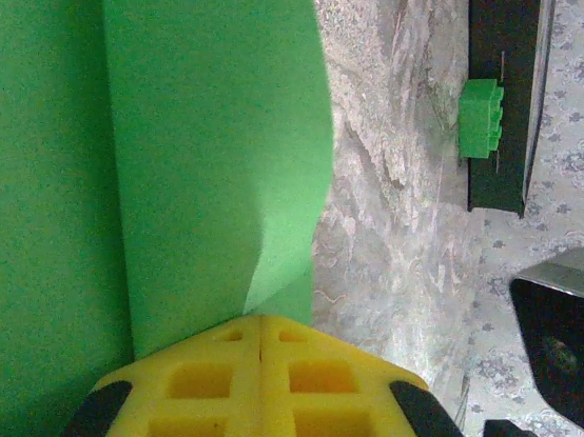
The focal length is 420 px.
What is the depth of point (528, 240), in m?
0.54
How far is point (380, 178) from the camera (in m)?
0.17
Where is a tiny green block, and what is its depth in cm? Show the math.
Pixel: (479, 117)
Edges: (481, 79), (481, 157)
Span in pixels = 157 - 79 = 78 px
Real span: about 5.6 cm
Depth = focal length * real span / span in pixels = 420 * 5.6 / 78 = 30.2 cm
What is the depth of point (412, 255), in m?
0.23
